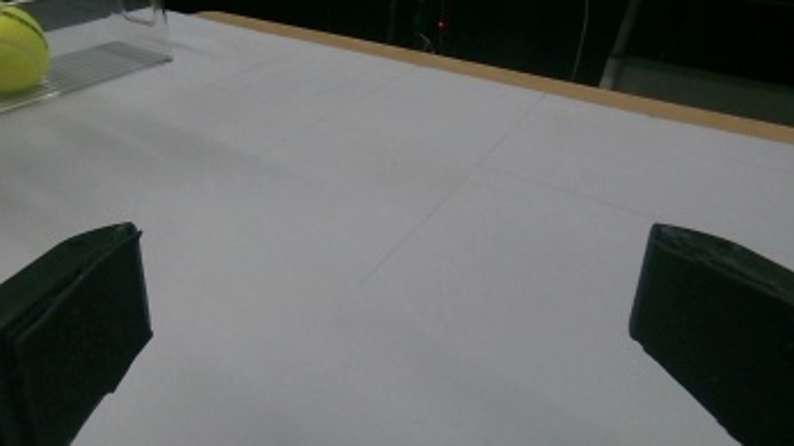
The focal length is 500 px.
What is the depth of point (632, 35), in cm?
139.1
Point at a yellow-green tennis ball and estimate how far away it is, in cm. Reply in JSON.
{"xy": [5, 60], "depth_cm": 35.0}
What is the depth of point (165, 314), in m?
0.204
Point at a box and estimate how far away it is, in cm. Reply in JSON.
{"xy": [97, 8], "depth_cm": 39.0}
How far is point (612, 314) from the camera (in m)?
0.207
